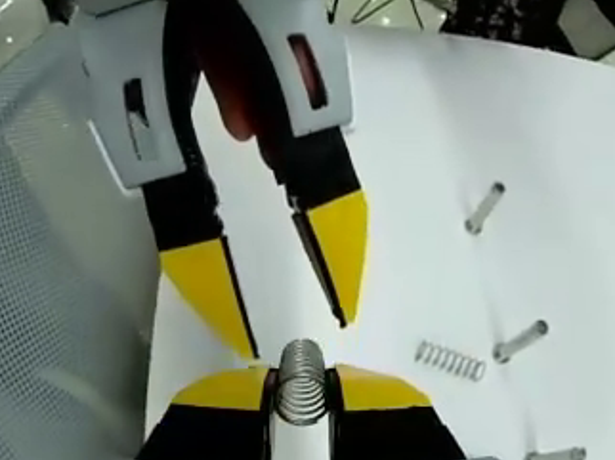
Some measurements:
### how far away is the held spring seen at x=302, y=399 from the camera in this shot
No need to be exact.
The held spring seen at x=302, y=399 appears at a camera distance of 5 inches.

### How far is the point at x=16, y=422 from where the picture was taken? No need to be exact.
The point at x=16, y=422 sits 8 inches from the camera.

### Give the depth of the point at x=287, y=170 relative to the camera. No need to be exact.
The camera is separated from the point at x=287, y=170 by 5 inches.

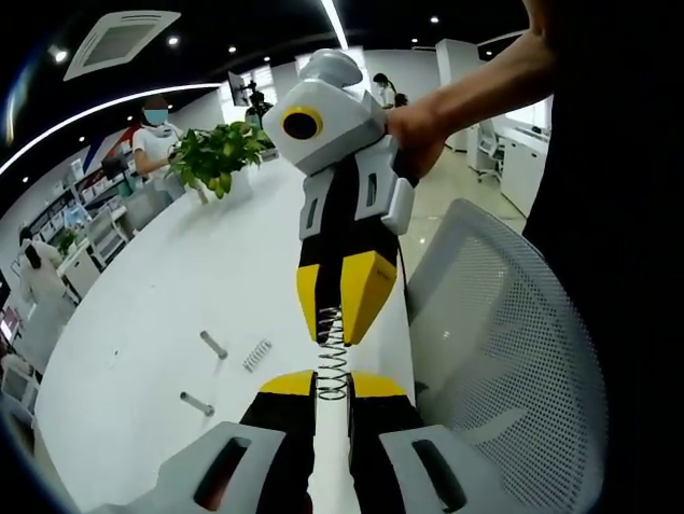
### how far away is the loose spring seen at x=256, y=355 from the camera in this shot
No need to be exact.
The loose spring seen at x=256, y=355 appears at a camera distance of 11 inches.

### How far is the point at x=235, y=356 from where the picture was taken? No need to be exact.
The point at x=235, y=356 sits 11 inches from the camera.

### Give the depth of the point at x=220, y=287 relative to the camera. No need to be exact.
The camera is separated from the point at x=220, y=287 by 16 inches.

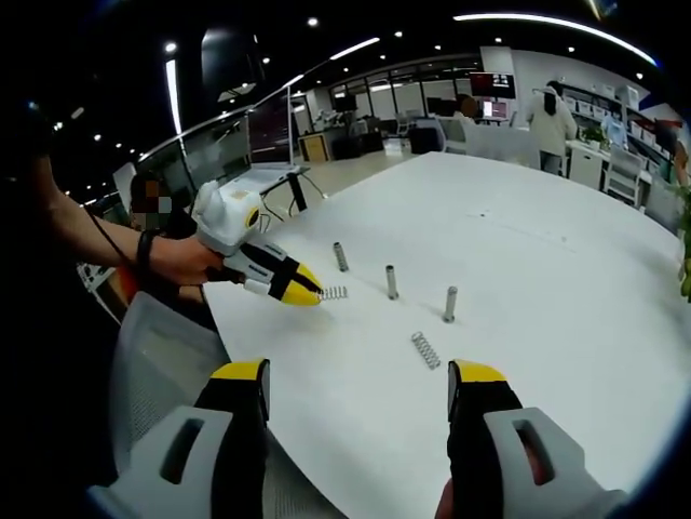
### how far away is the point at x=469, y=265 from the camera in this shot
No need to be exact.
The point at x=469, y=265 appears at a camera distance of 14 inches.

### How far is the loose spring seen at x=424, y=349 from where the picture was taken? No need to be exact.
The loose spring seen at x=424, y=349 sits 10 inches from the camera.

### Give the depth of the point at x=449, y=125 relative to the camera. No need to be exact.
The camera is separated from the point at x=449, y=125 by 75 inches.

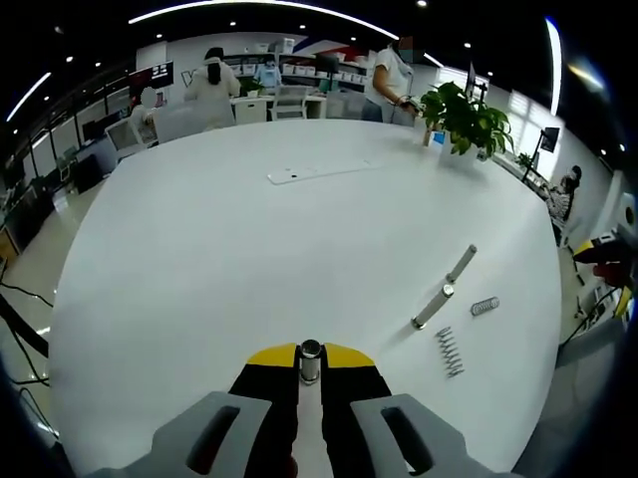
### how far away is the point at x=255, y=330 from the camera in this shot
No need to be exact.
The point at x=255, y=330 appears at a camera distance of 7 inches.

### How far is the point at x=462, y=119 from where the picture was taken? No need to be exact.
The point at x=462, y=119 sits 19 inches from the camera.

### Give the depth of the point at x=161, y=132 relative to the camera. No need to be exact.
The camera is separated from the point at x=161, y=132 by 27 inches.

